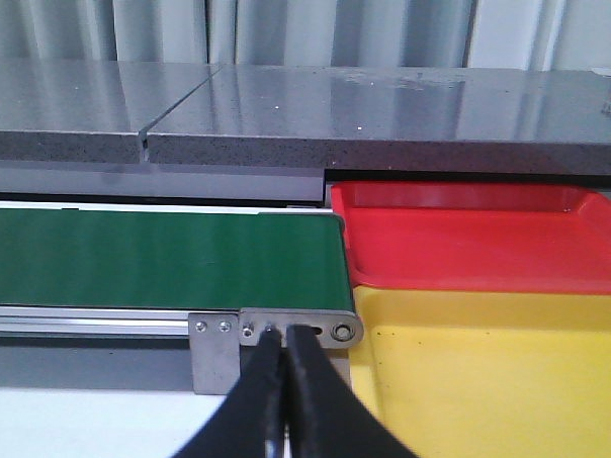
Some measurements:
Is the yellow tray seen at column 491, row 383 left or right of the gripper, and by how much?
That's 0.144 m right.
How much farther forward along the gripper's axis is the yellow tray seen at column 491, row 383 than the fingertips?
0.202 m ahead.
